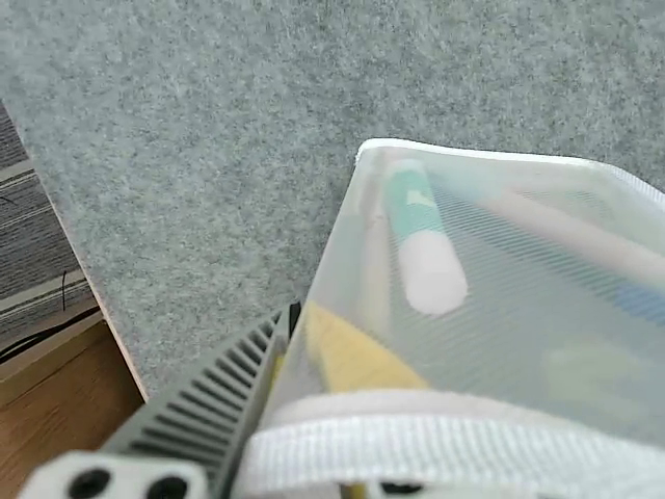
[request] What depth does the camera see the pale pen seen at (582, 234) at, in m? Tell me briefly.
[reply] Somewhere near 0.192 m.
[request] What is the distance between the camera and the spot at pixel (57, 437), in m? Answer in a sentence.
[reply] I'd estimate 0.317 m.
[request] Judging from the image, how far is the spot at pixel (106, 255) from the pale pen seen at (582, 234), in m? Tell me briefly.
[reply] Around 0.228 m.
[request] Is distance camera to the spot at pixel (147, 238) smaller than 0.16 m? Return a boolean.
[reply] false
